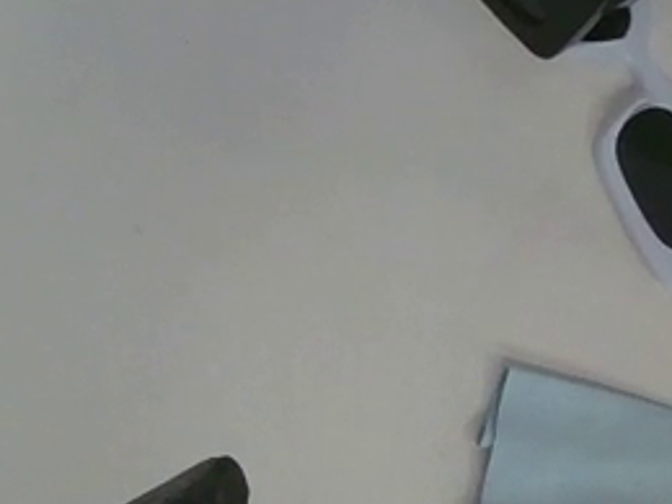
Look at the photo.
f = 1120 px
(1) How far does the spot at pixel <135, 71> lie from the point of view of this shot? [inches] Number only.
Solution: 14
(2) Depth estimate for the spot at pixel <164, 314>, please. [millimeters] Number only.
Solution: 335
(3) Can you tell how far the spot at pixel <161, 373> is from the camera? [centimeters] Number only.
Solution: 33
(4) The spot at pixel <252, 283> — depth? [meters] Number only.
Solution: 0.34
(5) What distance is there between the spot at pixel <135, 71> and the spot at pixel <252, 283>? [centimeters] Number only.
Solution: 7
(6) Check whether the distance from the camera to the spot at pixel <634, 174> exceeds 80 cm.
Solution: No.
